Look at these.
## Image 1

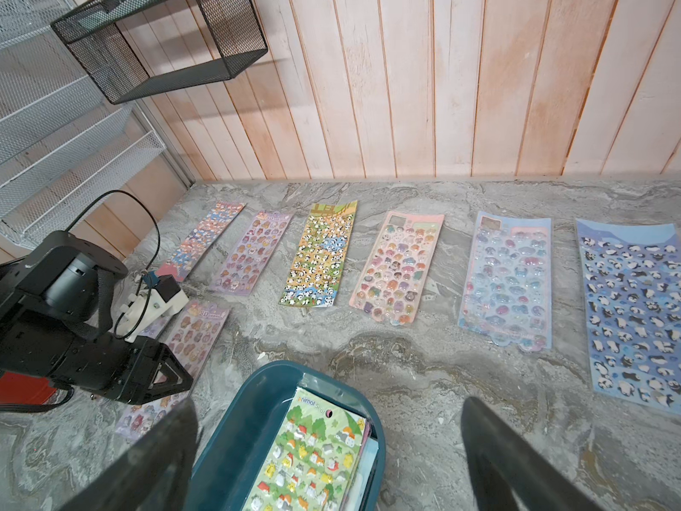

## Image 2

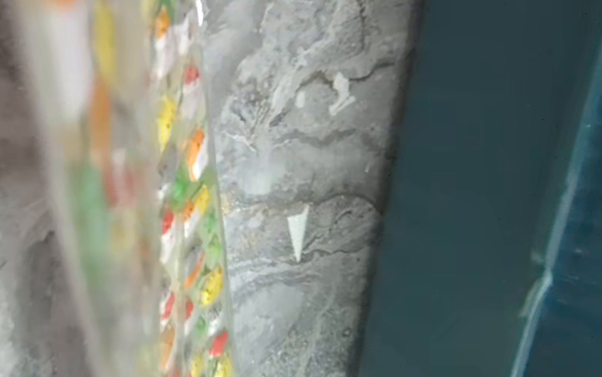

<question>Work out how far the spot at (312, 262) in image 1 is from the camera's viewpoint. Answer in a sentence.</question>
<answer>The range from the camera to the spot at (312, 262) in image 1 is 502 mm.</answer>
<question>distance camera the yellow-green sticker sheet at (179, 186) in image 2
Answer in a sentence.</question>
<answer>The yellow-green sticker sheet at (179, 186) in image 2 is at a depth of 147 mm.</answer>
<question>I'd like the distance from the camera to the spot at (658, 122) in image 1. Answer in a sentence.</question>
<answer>Judging by eye, the spot at (658, 122) in image 1 is 403 mm from the camera.</answer>
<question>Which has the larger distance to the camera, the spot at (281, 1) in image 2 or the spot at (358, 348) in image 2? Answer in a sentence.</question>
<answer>Of the two, the spot at (281, 1) in image 2 and the spot at (358, 348) in image 2, the farther is the spot at (358, 348) in image 2.</answer>
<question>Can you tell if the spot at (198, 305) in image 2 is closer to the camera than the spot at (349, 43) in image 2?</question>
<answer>yes</answer>
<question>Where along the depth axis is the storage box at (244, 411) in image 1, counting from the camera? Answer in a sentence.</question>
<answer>In camera coordinates, the storage box at (244, 411) in image 1 has a depth of 309 mm.</answer>
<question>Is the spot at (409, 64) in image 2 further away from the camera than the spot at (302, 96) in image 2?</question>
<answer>yes</answer>
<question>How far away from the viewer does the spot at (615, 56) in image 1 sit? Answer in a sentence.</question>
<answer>Along the camera's viewing axis, the spot at (615, 56) in image 1 is 375 mm out.</answer>
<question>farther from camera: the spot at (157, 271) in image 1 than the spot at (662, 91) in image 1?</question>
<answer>yes</answer>
